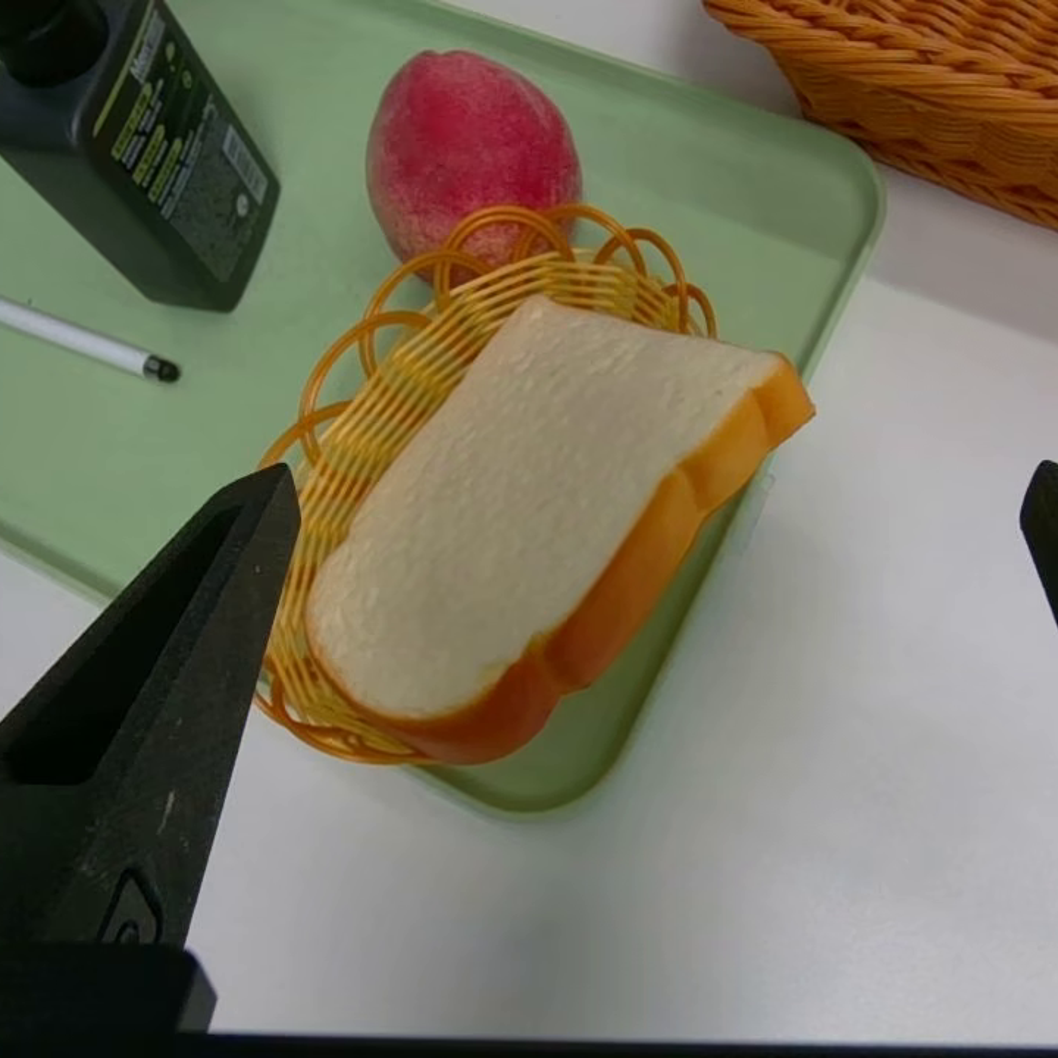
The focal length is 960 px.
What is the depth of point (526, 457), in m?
0.260
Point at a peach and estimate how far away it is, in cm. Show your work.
Position in the image: (472, 141)
Edge pixels: (367, 172), (555, 107)
Span in the image = √((555 - 367)² + (172 - 107)²) = 199 px
Real span ≈ 6.4 cm
Distance = focal length × real span / span in the image = 960 × 6.4 / 199 = 30.9 cm
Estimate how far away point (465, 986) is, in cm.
28.5
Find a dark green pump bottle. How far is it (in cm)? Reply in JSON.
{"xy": [106, 115], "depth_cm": 27.6}
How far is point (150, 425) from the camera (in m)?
0.352
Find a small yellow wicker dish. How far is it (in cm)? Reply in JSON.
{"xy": [348, 435], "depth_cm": 29.5}
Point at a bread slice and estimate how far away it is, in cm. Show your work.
Position in the image: (609, 420)
Edge pixels: (374, 719), (685, 336)
Span in the image = √((685 - 374)² + (719 - 336)²) = 493 px
Real span ≈ 12.8 cm
Distance = focal length × real span / span in the image = 960 × 12.8 / 493 = 24.9 cm
